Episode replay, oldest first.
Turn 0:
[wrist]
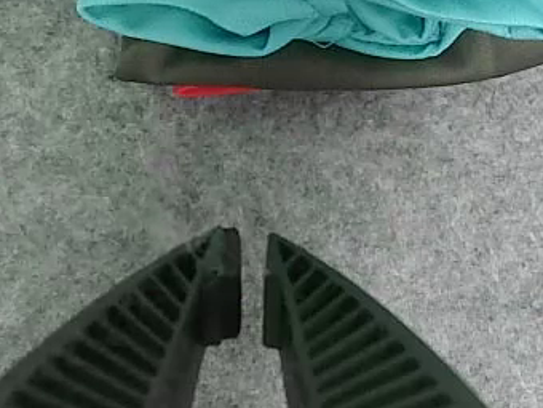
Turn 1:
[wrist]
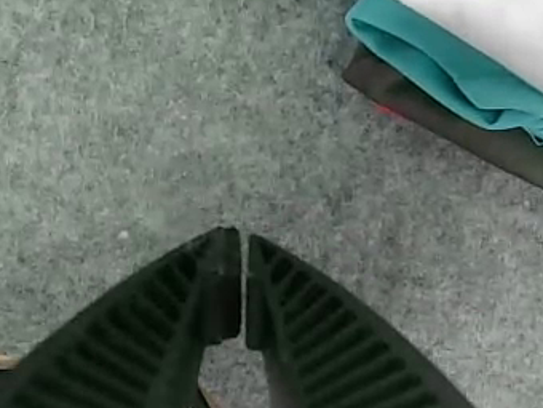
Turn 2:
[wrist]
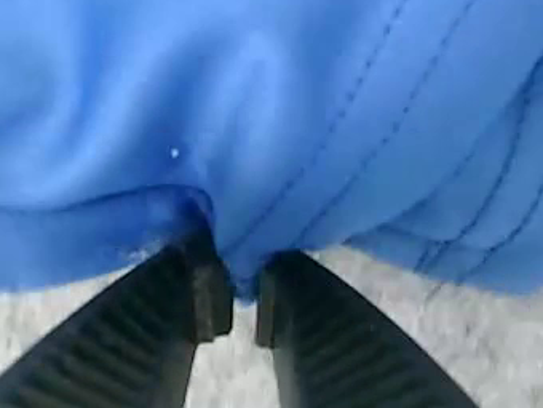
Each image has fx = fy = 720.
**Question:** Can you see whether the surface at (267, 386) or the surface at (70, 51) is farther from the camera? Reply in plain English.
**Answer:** As for the surface at (267, 386) and the surface at (70, 51), the farther away is the surface at (267, 386).

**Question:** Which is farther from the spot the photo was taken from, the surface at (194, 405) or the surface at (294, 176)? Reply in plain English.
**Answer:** Of the surface at (194, 405) and the surface at (294, 176), the more distant from the viewpoint is the surface at (194, 405).

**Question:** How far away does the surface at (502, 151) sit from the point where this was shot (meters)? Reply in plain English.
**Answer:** The surface at (502, 151) is at a depth of 0.112 meters.

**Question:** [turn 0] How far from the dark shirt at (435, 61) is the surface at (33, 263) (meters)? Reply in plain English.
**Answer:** As the crow flies, the surface at (33, 263) to the dark shirt at (435, 61) is 0.133 meters.

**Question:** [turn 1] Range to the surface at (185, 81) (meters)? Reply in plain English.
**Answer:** Seen from the camera, the surface at (185, 81) lies at a depth of 0.229 meters.

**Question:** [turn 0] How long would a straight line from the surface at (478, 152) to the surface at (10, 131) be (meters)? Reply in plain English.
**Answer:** The direct distance between the surface at (478, 152) and the surface at (10, 131) works out to 0.153 meters.

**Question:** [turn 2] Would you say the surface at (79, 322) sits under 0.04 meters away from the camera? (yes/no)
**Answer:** no

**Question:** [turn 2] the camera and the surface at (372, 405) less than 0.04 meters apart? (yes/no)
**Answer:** no

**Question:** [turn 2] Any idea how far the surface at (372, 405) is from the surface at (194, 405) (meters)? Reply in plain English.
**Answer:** Going straight from the surface at (372, 405) to the surface at (194, 405) covers 0.062 meters.

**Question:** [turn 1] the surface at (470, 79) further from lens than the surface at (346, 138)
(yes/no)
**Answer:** no

